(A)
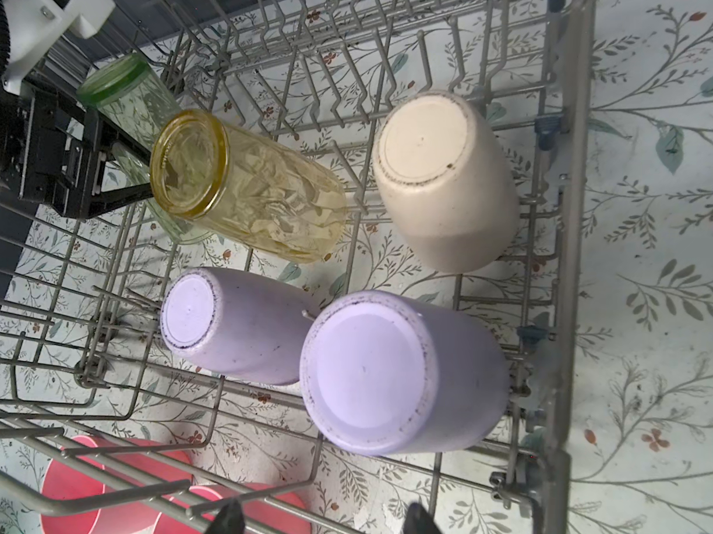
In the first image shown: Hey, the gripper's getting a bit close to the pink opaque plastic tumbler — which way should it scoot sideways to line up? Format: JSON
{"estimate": "left"}
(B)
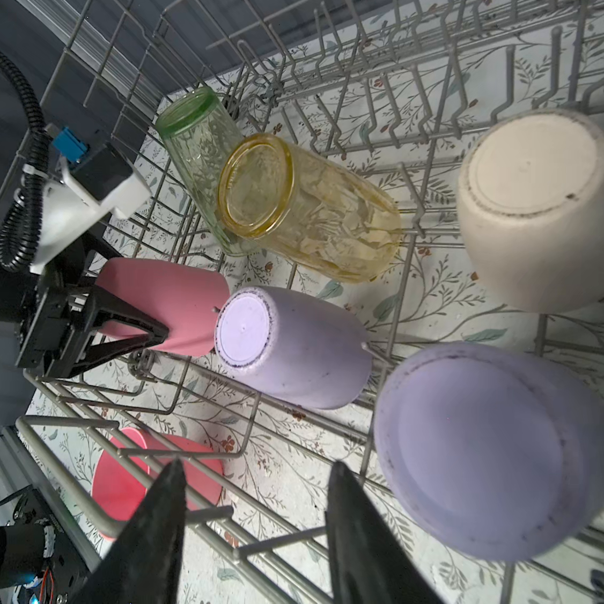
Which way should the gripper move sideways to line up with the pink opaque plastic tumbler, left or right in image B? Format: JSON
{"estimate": "left"}
